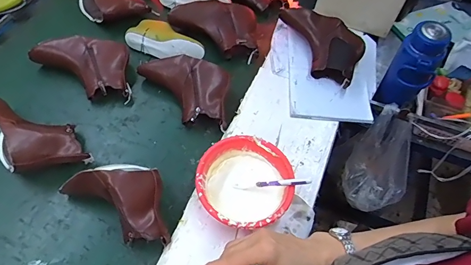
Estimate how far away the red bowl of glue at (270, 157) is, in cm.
70.1
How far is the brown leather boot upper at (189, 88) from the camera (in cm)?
86.2
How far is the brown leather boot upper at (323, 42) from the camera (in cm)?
92.5
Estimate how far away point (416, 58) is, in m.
0.824
